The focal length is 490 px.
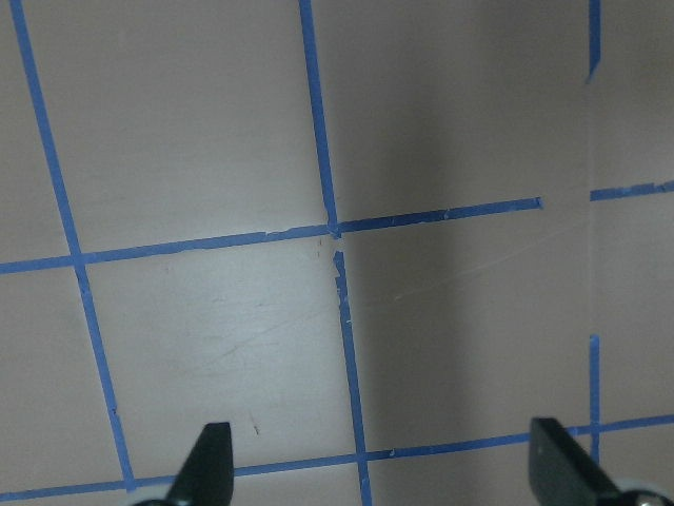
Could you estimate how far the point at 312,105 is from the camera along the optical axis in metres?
0.427

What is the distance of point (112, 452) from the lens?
0.497 m

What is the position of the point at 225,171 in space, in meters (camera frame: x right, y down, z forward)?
(-0.102, -0.075, 0.437)

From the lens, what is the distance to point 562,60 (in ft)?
1.384

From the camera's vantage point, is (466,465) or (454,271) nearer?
(454,271)

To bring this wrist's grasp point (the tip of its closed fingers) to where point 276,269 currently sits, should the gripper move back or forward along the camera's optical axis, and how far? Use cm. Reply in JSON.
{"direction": "forward", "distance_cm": 29.8}

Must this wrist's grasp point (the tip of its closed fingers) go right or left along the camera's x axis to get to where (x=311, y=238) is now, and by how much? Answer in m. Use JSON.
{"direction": "left", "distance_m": 0.039}

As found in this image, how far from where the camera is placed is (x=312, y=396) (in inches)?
19.17

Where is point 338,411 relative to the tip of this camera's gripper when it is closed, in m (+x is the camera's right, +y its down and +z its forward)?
(-0.014, 0.100, 0.331)

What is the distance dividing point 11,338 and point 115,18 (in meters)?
0.313

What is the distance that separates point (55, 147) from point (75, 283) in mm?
125

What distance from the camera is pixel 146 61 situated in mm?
416

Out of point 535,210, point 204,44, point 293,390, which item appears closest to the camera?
point 204,44

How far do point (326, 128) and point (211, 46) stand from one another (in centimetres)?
11.8

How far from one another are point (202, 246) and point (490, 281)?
27.2cm

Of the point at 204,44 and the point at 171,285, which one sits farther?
the point at 171,285

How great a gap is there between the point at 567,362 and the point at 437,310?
0.142 m

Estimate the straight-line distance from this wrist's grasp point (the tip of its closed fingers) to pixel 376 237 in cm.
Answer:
30.3

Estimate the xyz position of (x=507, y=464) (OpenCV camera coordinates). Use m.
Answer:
(0.174, 0.218, 0.507)

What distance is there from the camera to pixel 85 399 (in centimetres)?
48.3

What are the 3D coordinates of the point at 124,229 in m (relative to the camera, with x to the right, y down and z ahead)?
(-0.197, -0.023, 0.447)

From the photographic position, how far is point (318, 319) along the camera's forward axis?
1.541 feet

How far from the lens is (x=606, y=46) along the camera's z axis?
42.0cm

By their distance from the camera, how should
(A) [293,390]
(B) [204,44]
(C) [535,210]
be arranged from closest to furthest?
(B) [204,44], (C) [535,210], (A) [293,390]

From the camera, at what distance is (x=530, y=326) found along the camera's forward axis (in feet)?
1.556

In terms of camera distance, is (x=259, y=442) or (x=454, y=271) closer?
(x=454, y=271)

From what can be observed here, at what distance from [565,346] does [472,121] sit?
0.777 feet
